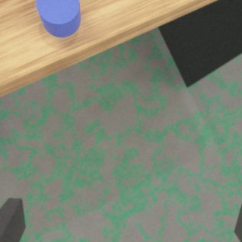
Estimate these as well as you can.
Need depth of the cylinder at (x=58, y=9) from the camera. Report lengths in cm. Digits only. 18.3
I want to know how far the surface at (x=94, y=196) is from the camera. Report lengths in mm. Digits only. 1102
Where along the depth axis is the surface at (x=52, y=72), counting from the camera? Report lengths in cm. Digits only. 22.0
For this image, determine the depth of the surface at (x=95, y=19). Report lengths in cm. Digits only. 20.7
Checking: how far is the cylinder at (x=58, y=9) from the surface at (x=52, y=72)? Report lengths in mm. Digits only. 54
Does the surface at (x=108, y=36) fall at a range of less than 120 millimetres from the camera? no
